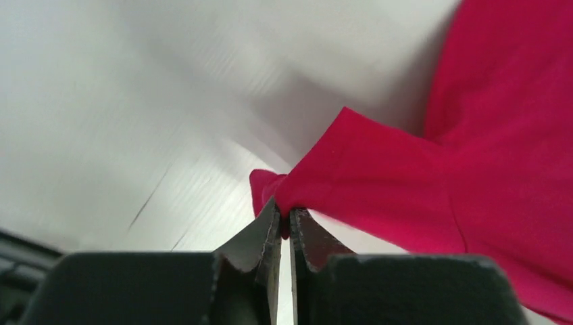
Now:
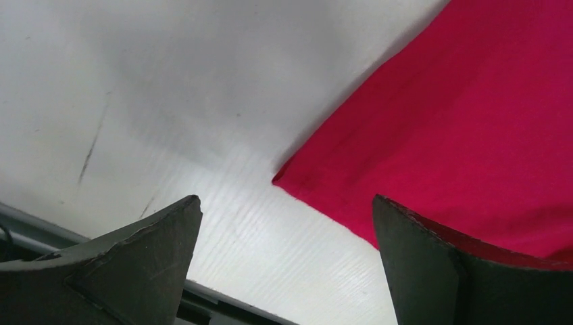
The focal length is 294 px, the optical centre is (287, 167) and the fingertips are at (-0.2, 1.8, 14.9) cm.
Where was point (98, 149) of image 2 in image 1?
[151, 202]
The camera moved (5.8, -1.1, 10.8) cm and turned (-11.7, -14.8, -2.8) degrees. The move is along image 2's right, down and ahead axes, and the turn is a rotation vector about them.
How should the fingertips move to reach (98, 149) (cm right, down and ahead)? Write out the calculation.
Match in image 1: (151, 202)
Lens distortion: small
Corrected for the turn = (151, 202) rotated by (11.7, 14.8, 2.8) degrees = (235, 137)
Shift in x = 235 - 98 = 137 px
Pixels from centre = 235 - 287 = -52 px
Depth = (focal length * move right - pixels from centre * move ahead) / shift = (294 * 5.8 - (-52) * 10.8) / 137 = (1705.2 - (-561.6)) / 137 = 2266.8 / 137 = 16.5 cm
Right of the camera = (x - centre x) * depth / focal length = (98 - 287) * 16.5 / 294 = -10.6 cm
Down from the camera = (y - centre y) * depth / focal length = (149 - 167) * 16.5 / 294 = -1.0 cm
Offset = (right, down, depth) - fingertips = (-10.6, -1.0, 16.5) - (-0.2, 1.8, 14.9) = (-10.4, -2.8, 1.6) cm
Would closing now pinch that exact spot? no
